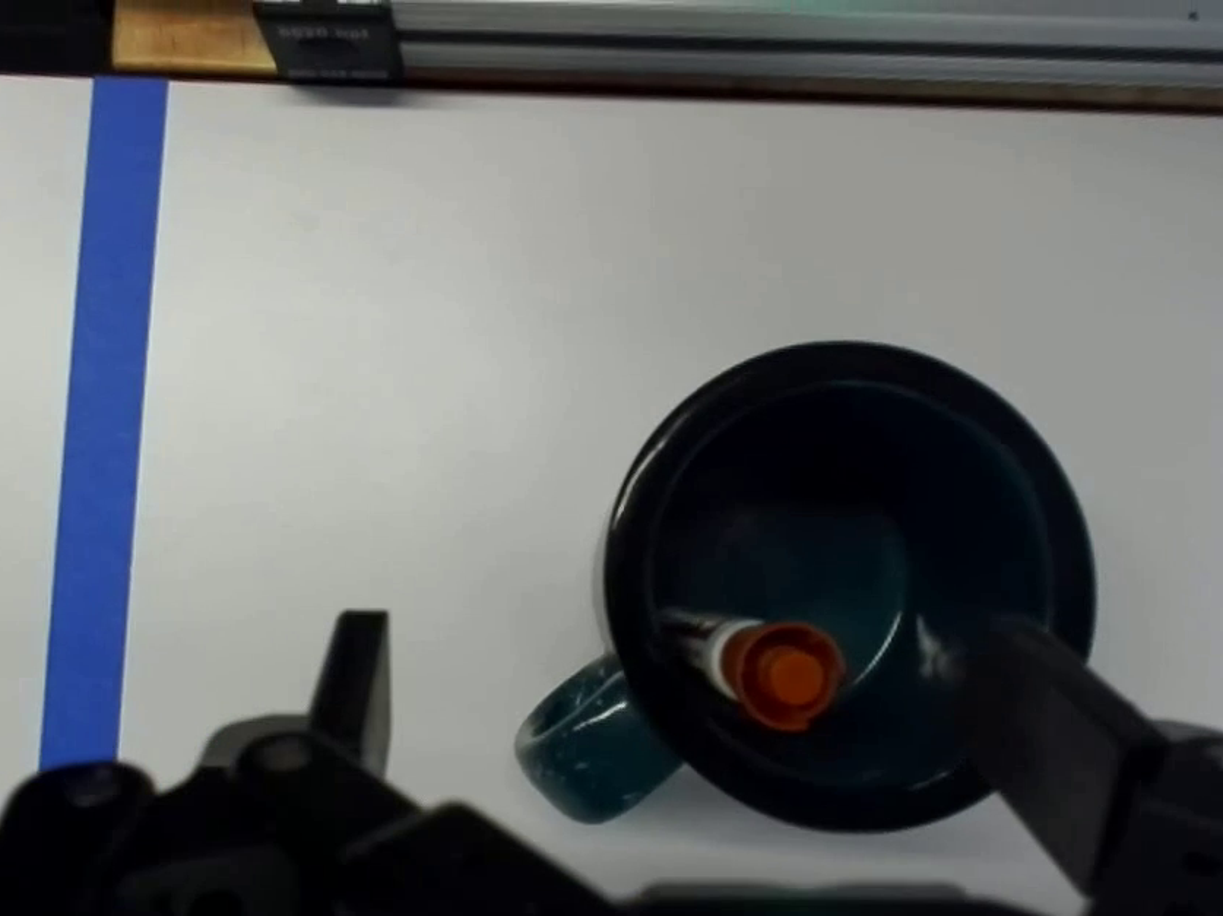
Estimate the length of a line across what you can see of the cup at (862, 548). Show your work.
Actual size ≈ 10.2 cm
Edge pixels: (754, 807), (940, 363)
Size in the image = √((940 − 754)² + (807 − 363)²) = 481 px
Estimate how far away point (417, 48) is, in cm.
31.7
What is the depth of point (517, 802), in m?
0.32
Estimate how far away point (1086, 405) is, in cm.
31.9
